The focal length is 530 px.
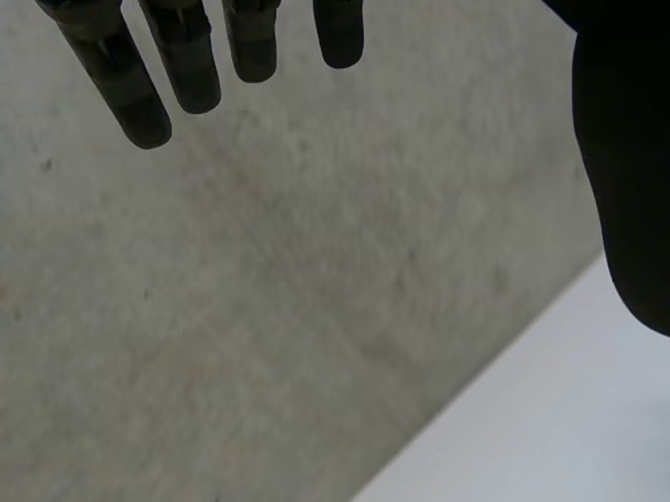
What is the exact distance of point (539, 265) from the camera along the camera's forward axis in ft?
2.265

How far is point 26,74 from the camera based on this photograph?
1.908ft

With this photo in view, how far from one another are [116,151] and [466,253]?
1.413 ft

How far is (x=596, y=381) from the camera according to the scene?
1.437ft

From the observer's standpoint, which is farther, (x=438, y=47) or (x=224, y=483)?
(x=438, y=47)

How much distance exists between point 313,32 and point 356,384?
0.438m

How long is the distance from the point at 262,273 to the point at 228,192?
3.95 inches

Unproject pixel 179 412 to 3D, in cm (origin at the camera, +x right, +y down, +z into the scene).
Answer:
(-16.4, 17.1, 55.7)

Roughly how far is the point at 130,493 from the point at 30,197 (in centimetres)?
32.2

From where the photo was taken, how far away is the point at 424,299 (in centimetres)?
64.4

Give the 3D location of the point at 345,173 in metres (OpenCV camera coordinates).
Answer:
(0.014, -0.094, 0.648)

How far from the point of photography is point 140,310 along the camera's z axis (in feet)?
1.857

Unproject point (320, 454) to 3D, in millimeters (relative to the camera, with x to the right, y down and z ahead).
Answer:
(-16, 227, 583)

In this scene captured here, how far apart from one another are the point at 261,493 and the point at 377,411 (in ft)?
0.511

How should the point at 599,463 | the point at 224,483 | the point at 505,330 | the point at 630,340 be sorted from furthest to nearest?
the point at 505,330 → the point at 224,483 → the point at 630,340 → the point at 599,463

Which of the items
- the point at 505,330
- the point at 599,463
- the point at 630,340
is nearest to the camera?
the point at 599,463

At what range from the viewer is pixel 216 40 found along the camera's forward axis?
638 mm

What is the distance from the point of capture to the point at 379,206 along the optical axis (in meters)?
0.652

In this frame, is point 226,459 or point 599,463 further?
point 226,459

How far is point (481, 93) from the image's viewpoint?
71.6 cm

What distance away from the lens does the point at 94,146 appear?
1.919 feet

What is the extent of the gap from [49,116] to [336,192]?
324 millimetres

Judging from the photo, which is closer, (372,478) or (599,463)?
(599,463)
